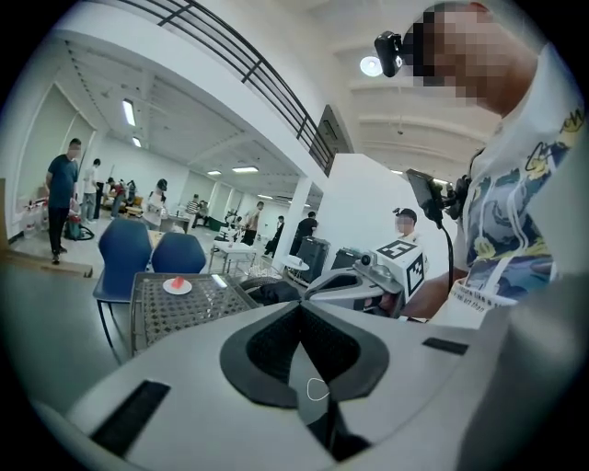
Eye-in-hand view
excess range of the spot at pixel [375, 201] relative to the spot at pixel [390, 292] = 2.6 m.
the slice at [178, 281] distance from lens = 0.6 m.
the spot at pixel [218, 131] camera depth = 2.2 m.
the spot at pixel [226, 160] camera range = 3.7 m.
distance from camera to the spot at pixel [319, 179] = 3.3 m.
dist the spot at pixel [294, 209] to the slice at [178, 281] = 2.6 m.
